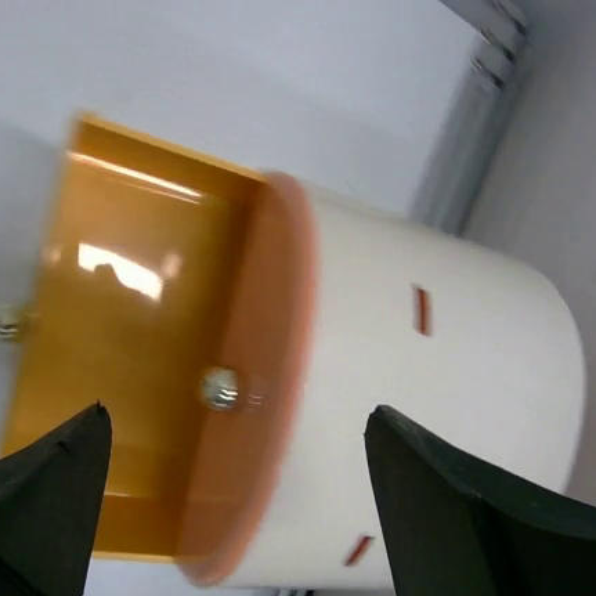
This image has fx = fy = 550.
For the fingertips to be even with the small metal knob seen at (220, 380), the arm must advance 6.7cm.
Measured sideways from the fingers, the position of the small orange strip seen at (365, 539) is 5.6cm right.
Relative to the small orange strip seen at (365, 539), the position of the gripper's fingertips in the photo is higher.
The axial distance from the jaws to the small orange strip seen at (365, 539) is 1.1cm.
